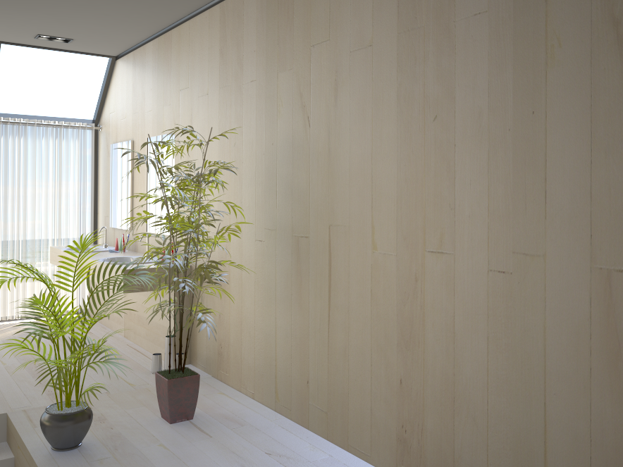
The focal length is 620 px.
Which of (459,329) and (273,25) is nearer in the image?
(459,329)

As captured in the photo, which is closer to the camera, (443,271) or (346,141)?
(443,271)

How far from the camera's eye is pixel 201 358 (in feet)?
15.8

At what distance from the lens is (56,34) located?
218 inches

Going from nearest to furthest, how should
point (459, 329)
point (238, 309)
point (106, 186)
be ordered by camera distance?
1. point (459, 329)
2. point (238, 309)
3. point (106, 186)

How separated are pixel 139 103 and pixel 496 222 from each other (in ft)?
14.1

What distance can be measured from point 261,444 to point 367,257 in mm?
1172

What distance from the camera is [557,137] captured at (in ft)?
7.30

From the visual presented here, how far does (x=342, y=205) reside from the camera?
3.30 metres

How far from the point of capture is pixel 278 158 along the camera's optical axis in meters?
3.82

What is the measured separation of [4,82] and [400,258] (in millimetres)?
15363

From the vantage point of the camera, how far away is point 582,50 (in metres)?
2.12

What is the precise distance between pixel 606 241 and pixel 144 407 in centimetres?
298

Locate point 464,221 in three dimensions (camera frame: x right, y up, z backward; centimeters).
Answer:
(64, 5, -261)

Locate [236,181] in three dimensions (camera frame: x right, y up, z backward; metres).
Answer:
(-0.51, 0.36, -4.28)

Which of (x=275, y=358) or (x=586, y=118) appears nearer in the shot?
(x=586, y=118)

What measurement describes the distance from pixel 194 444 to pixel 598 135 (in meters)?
2.54

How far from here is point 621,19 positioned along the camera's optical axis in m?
2.00

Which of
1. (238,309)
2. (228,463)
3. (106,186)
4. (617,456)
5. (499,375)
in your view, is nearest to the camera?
(617,456)

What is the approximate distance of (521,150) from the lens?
2.35 m

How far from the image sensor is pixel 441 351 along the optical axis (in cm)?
275

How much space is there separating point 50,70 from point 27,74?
54 centimetres

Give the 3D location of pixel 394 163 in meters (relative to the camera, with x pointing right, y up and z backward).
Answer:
(0.39, 0.33, -2.95)
